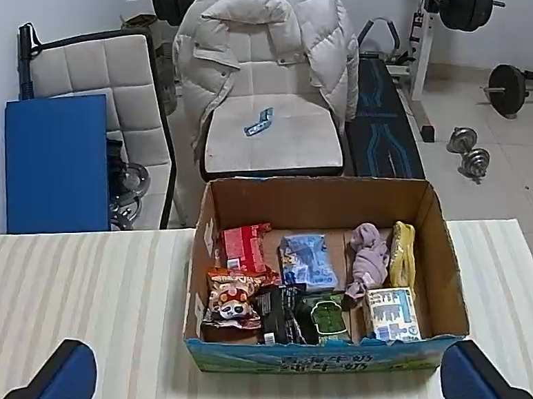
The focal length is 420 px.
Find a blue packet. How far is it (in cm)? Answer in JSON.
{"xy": [307, 265], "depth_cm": 57.1}
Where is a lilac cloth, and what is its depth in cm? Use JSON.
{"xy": [367, 258], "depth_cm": 55.9}
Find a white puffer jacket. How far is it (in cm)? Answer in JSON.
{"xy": [329, 41], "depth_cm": 123.5}
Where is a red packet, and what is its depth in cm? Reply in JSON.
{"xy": [244, 248], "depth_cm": 58.2}
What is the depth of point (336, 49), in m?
1.253
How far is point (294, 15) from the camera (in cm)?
119.8
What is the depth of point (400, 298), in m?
0.511
